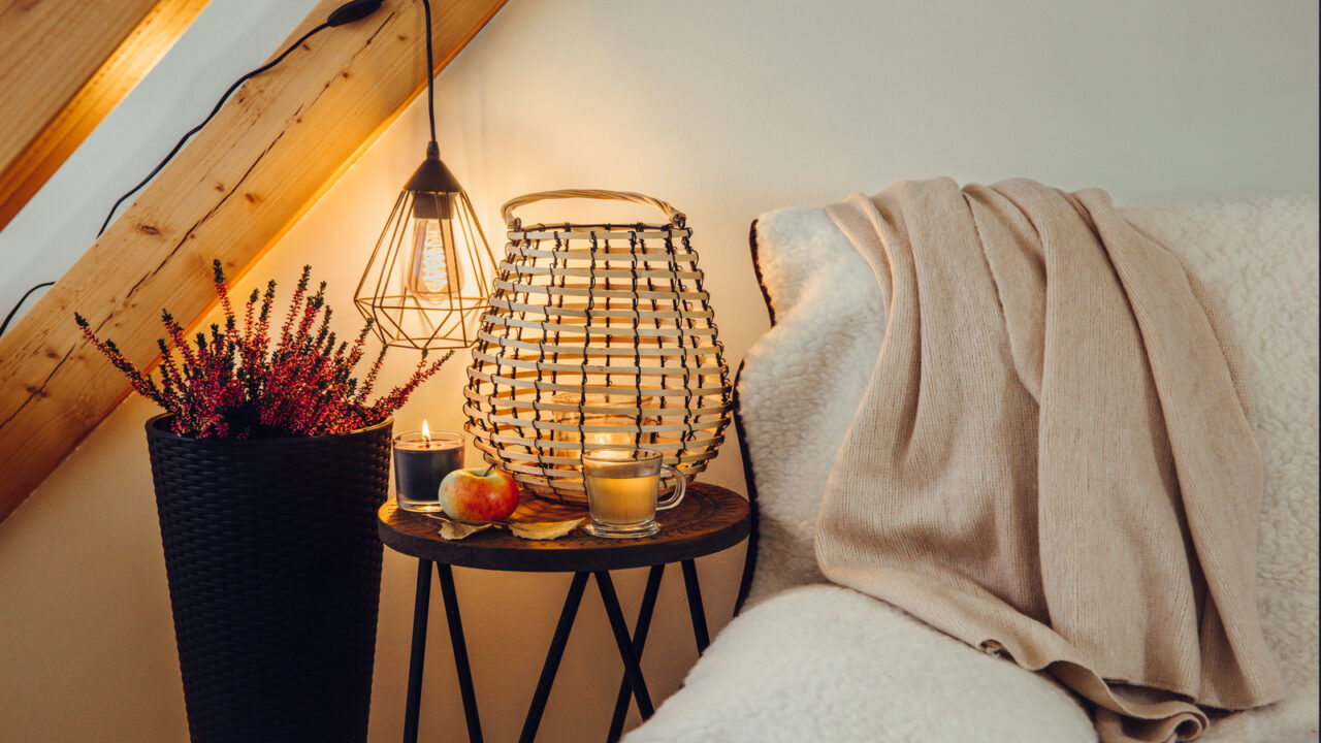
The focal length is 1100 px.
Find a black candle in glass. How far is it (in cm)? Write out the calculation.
Pixel: (424, 465)
Opposite edges: (405, 509), (440, 431)
Apparent size = sqrt((440 - 405)^2 + (509 - 431)^2) = 85 px
Physical size ≈ 8.9 cm
Depth = focal length * physical size / apparent size = 1100 * 8.9 / 85 = 115.2 cm
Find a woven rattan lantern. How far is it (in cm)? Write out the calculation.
Pixel: (595, 349)
Opposite edges: (556, 497), (636, 193)
Apparent size = sqrt((636 - 556)^2 + (497 - 193)^2) = 314 px
Physical size ≈ 32.9 cm
Depth = focal length * physical size / apparent size = 1100 * 32.9 / 314 = 115.3 cm
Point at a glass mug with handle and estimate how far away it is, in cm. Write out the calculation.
Pixel: (626, 490)
Opposite edges: (586, 492), (683, 489)
Apparent size = sqrt((683 - 586)^2 + (492 - 489)^2) = 97 px
Physical size ≈ 9.2 cm
Depth = focal length * physical size / apparent size = 1100 * 9.2 / 97 = 104.3 cm
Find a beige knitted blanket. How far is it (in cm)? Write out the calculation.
Pixel: (1055, 452)
Opposite edges: (924, 183), (1189, 738)
Apparent size = sqrt((1189 - 924)^2 + (738 - 183)^2) = 615 px
Physical size ≈ 57.6 cm
Depth = focal length * physical size / apparent size = 1100 * 57.6 / 615 = 103.0 cm
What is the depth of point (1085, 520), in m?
0.978
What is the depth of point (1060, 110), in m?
1.335
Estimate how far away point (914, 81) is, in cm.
135.9
